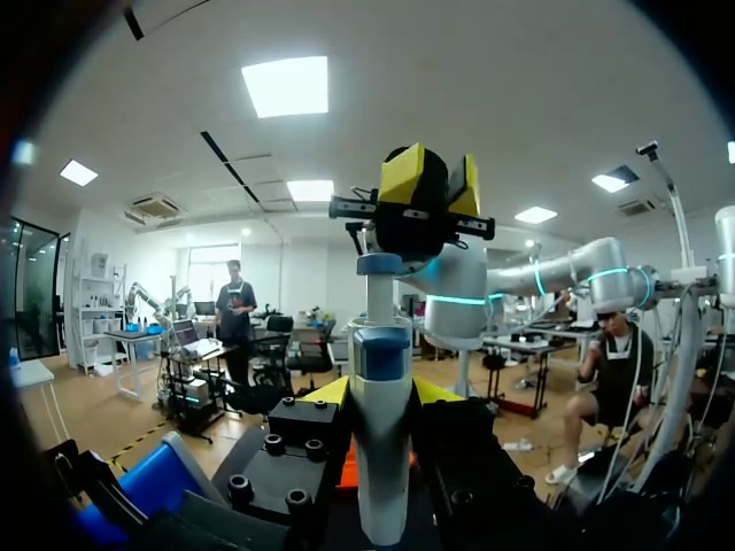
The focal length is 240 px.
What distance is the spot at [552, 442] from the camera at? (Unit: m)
The camera is 1.296 meters from the spot at [552, 442].
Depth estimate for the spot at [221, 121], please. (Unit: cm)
I'd estimate 133.6 centimeters.
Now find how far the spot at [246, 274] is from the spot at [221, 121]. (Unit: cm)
Estimated: 403.5 centimeters.
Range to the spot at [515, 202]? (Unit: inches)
I'd say 127.1 inches.
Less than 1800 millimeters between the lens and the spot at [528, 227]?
no
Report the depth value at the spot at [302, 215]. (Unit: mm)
Somewhere near 3671 millimeters.
